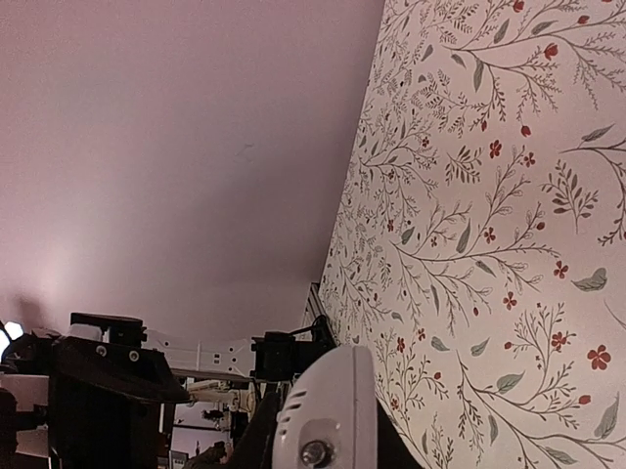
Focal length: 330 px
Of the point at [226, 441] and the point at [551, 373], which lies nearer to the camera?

point at [551, 373]

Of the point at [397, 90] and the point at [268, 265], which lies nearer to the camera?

point at [397, 90]

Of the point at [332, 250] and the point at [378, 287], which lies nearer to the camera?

point at [378, 287]

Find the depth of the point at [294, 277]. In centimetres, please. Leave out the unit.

78.7

